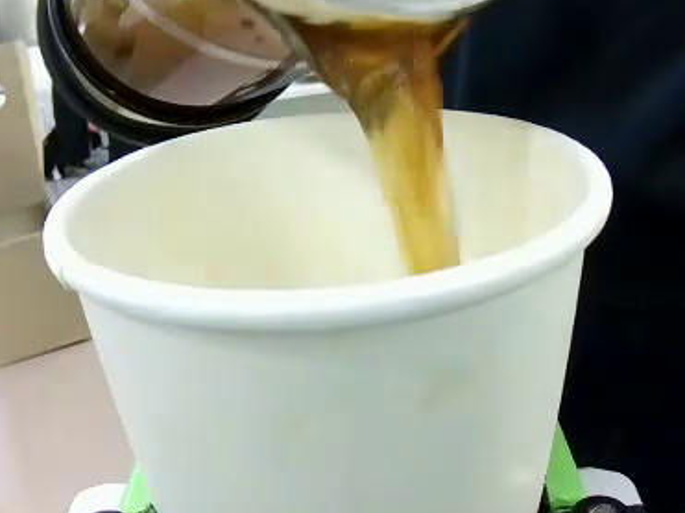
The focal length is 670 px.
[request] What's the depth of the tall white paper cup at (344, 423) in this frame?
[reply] 7.2 centimeters
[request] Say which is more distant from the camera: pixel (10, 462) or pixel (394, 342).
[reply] Pixel (10, 462)
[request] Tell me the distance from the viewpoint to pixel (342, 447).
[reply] 7.3 centimeters
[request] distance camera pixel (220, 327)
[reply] 6.6 centimeters
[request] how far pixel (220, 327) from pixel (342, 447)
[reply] 2.0 centimeters
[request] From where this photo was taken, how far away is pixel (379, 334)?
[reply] 6.6 centimeters
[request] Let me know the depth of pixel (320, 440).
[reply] 7.3 centimeters
